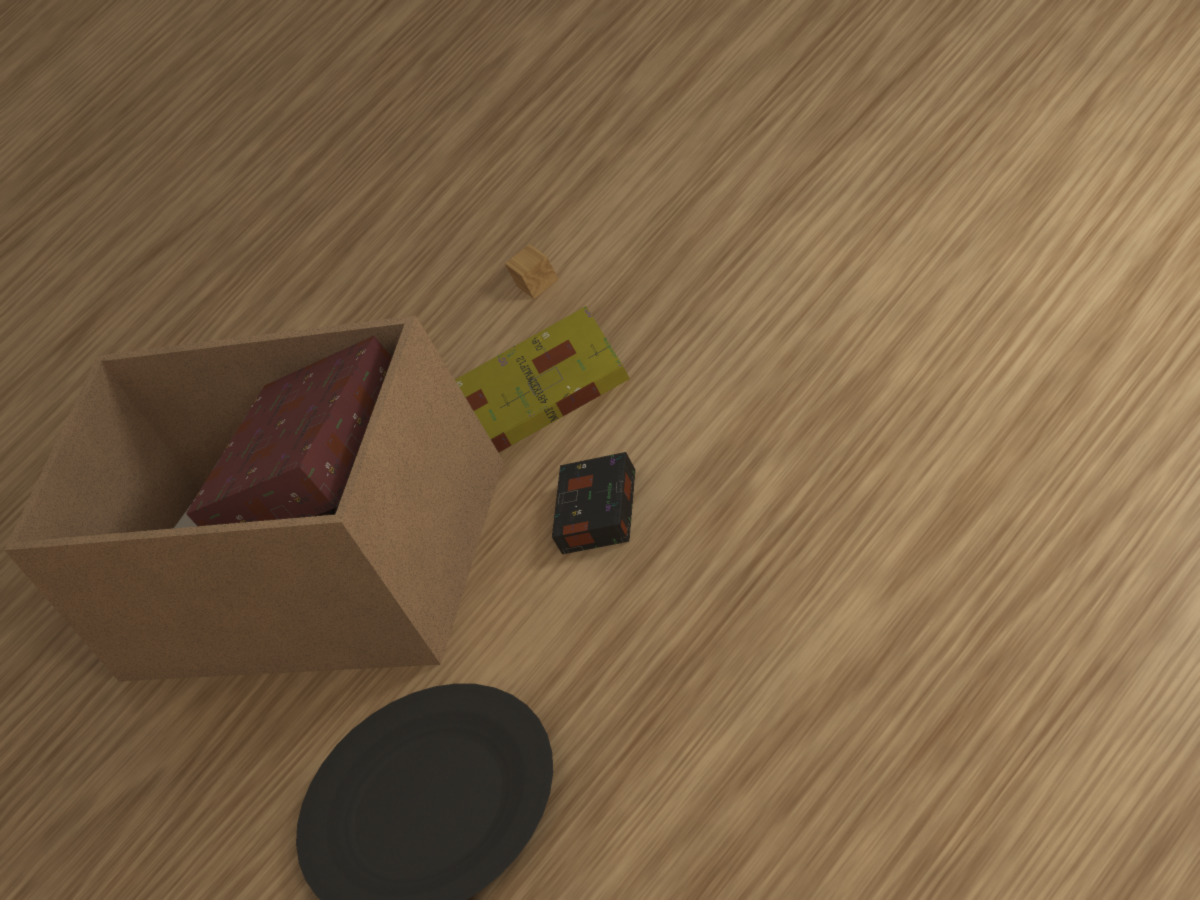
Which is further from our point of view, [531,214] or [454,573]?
[531,214]

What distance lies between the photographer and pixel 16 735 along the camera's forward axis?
2.286 meters

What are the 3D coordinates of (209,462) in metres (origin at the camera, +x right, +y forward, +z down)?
(-0.424, 2.385, 0.014)

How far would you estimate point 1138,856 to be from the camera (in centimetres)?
171.5

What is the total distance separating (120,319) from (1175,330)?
4.307 ft

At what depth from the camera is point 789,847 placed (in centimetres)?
184.0

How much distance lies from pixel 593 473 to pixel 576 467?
2.3cm

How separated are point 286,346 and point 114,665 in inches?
14.88

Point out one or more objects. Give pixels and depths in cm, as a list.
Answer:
- block (531,271): 243.2 cm

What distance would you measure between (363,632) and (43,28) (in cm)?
157.4

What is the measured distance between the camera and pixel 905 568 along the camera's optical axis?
1.995 meters

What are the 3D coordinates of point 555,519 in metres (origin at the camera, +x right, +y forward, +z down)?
(-0.044, 2.162, 0.068)

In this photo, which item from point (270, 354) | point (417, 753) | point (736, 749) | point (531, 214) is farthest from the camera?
point (531, 214)

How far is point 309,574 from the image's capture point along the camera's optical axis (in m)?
2.057

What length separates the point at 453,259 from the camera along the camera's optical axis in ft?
8.382

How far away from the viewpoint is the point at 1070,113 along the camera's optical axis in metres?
2.327

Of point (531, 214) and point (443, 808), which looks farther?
point (531, 214)

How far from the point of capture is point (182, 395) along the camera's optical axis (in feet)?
7.559
